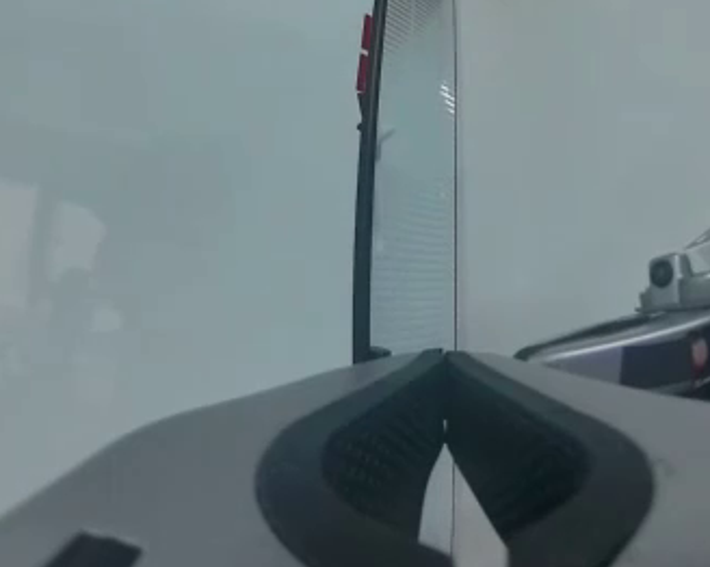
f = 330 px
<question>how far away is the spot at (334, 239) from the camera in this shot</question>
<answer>Approximately 13.6 inches.</answer>
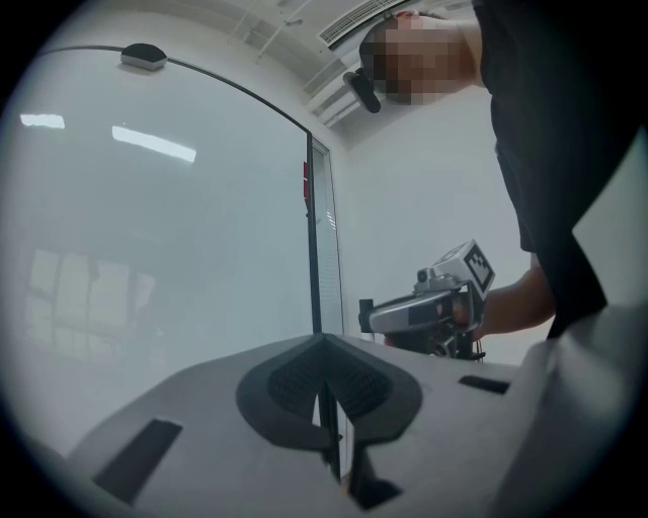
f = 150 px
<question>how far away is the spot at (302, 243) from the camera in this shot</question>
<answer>Approximately 11.7 inches.</answer>
